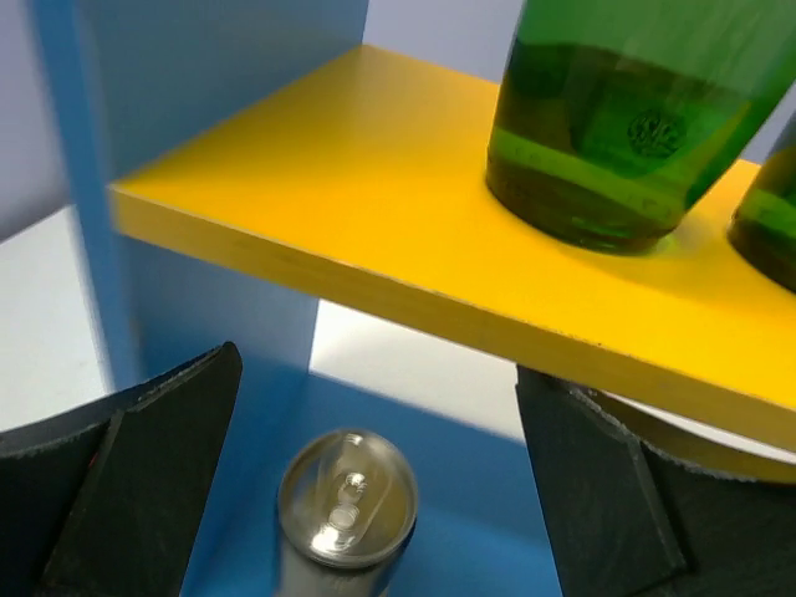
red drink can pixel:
no red drink can in this image
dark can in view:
yes
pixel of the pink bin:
not in the image
